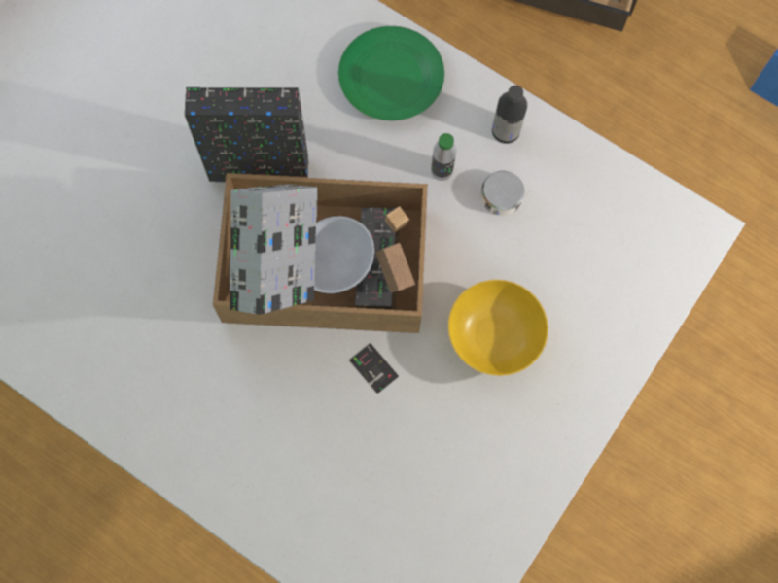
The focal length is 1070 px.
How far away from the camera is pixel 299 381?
2.021 meters

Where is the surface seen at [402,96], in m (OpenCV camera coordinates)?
(0.027, -0.401, 2.199)

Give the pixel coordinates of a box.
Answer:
(248,130)

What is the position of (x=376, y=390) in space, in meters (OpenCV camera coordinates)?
(-0.023, 0.186, 2.016)

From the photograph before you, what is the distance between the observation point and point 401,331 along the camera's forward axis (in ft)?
6.714

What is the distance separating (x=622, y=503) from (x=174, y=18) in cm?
169.5

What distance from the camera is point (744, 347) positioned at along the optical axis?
3.013m

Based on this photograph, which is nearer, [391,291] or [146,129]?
[391,291]

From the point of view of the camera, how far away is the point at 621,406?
6.603 ft

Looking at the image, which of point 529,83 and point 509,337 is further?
point 529,83

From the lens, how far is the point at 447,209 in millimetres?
2129

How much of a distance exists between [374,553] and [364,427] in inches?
9.07

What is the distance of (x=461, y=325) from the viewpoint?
203.7 cm

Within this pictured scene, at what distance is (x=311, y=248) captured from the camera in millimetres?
1931

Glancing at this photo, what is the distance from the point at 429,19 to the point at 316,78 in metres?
1.208

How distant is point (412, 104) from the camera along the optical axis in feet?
7.176

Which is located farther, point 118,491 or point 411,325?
point 118,491

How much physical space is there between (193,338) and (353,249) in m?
0.352
